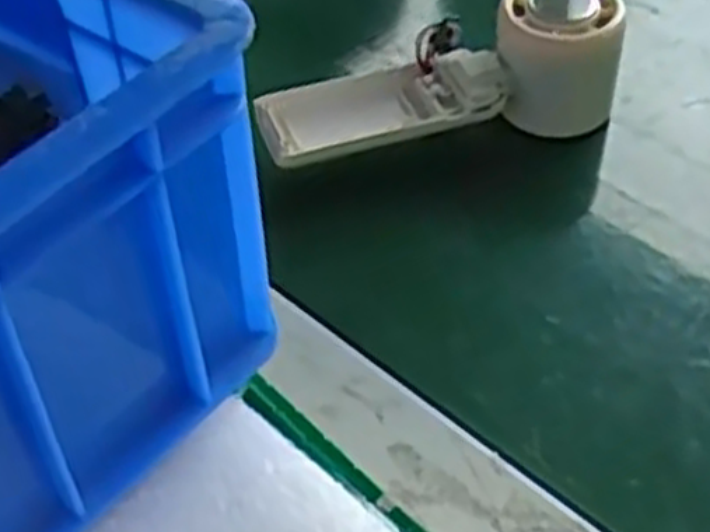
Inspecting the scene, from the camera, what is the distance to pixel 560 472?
37.5 centimetres

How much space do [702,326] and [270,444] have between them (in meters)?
0.180

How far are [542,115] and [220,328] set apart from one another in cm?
21.3

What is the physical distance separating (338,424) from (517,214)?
16.8cm

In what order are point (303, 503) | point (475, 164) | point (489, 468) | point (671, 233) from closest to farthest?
point (303, 503), point (489, 468), point (671, 233), point (475, 164)

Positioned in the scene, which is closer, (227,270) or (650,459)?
(227,270)

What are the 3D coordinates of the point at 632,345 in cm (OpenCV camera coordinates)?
(10.6, 3.0, 41.8)

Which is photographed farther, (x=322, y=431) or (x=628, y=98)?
(x=628, y=98)

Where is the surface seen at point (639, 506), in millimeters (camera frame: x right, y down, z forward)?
(94, 80, 365)

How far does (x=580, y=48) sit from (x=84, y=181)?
274 mm

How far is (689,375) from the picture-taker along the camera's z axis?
1.321 ft

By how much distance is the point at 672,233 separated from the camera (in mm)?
466

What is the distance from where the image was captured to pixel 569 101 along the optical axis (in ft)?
1.625

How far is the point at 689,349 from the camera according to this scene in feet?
1.350

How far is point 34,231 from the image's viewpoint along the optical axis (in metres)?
0.261

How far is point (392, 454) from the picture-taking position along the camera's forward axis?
14.76 inches

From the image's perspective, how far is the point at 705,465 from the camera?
374 mm

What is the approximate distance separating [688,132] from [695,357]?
137mm

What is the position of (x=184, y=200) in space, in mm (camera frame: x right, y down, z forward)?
(-48, -18, 315)

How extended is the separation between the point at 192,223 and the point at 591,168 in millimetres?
246

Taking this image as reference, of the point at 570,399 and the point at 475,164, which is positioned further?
the point at 475,164

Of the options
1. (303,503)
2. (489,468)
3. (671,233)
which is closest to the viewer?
(303,503)

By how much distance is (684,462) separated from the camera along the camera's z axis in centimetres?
37.6
